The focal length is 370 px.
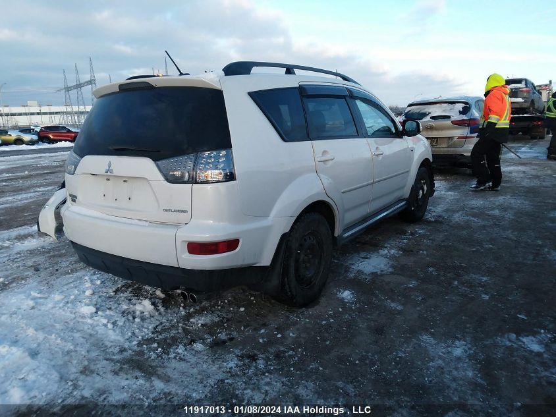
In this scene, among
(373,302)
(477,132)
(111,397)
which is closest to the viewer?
(111,397)

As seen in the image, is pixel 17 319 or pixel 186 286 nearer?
pixel 186 286

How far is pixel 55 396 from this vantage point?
208 centimetres

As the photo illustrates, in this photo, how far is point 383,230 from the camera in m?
5.10

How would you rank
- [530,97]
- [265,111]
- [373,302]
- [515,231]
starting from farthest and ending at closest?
1. [530,97]
2. [515,231]
3. [373,302]
4. [265,111]

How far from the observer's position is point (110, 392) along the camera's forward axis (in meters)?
2.11

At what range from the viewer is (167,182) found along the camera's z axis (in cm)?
228

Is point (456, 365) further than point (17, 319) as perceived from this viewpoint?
No

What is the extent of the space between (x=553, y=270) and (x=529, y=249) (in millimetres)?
602

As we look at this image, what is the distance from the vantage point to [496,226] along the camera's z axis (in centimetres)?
510

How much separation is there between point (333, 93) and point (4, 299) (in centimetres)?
342

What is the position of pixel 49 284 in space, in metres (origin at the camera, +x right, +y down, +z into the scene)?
(-2.12, 0.70, 3.45)

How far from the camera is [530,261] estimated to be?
390 centimetres

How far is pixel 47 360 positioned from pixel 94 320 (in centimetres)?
49

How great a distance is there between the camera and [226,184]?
225cm

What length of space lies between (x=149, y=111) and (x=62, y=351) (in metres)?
1.69

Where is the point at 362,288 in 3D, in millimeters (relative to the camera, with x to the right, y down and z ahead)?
(764, 725, 3360)

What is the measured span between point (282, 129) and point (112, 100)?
1.27m

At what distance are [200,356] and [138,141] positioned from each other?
4.78 feet

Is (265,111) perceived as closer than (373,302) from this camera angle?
Yes

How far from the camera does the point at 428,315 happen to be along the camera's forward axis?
9.52 feet

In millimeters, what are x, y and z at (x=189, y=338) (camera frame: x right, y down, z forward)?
(-624, 917, 2617)

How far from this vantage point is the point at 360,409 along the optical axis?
1999 millimetres
